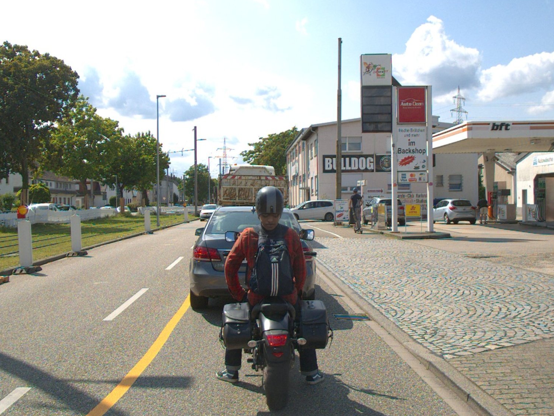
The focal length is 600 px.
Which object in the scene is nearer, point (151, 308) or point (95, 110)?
point (151, 308)

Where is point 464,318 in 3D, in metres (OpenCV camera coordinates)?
(2.42, 1.36, 7.78)

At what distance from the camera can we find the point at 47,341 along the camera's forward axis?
22.0ft

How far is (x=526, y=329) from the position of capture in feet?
23.1

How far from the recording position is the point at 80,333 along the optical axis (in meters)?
7.12

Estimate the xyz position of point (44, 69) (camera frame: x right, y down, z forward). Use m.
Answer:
(-15.22, -8.67, 38.87)

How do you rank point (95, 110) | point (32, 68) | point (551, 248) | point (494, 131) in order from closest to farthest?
point (551, 248) → point (494, 131) → point (32, 68) → point (95, 110)

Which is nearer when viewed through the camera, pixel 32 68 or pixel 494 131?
pixel 494 131

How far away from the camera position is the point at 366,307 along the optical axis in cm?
906

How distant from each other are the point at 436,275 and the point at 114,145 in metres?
49.4

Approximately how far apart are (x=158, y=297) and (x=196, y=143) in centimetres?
6077

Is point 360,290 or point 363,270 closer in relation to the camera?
point 360,290

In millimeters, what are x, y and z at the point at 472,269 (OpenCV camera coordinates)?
(4107, 1236, 12634)

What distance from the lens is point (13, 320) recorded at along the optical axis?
26.8ft

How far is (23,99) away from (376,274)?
32308mm

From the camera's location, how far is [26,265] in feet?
46.5

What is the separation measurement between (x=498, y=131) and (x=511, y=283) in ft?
65.4

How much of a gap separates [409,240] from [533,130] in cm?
1090

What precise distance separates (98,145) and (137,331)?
5288 cm

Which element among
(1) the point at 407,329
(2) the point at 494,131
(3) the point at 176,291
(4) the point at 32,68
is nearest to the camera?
(1) the point at 407,329

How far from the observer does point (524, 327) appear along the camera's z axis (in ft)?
23.6

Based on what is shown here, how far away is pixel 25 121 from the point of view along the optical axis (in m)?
37.8

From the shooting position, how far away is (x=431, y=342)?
260 inches
